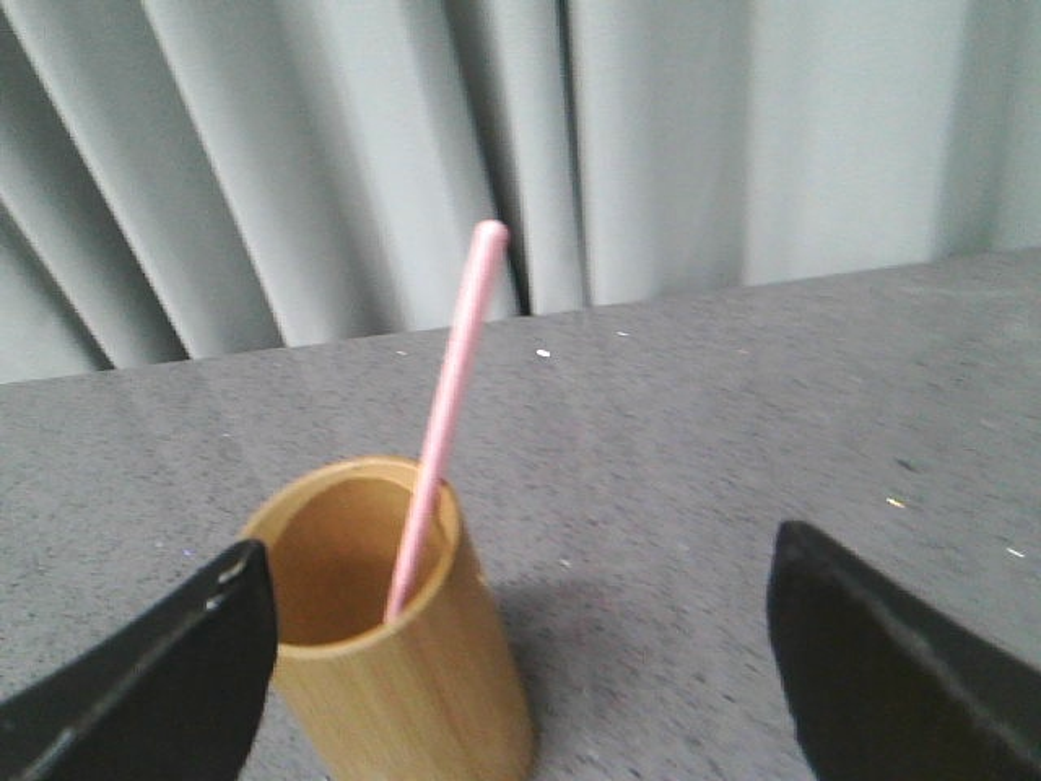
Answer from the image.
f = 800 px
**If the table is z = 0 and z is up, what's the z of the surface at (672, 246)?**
approx. 0.033 metres

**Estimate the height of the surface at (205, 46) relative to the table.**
approx. 0.223 metres

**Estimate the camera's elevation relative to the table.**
approx. 0.314 metres

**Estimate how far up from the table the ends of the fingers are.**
approx. 0.221 metres

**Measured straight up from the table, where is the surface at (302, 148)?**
approx. 0.143 metres

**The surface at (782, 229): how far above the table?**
approx. 0.022 metres

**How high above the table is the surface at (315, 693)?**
approx. 0.113 metres

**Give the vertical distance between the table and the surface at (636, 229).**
approx. 0.056 metres

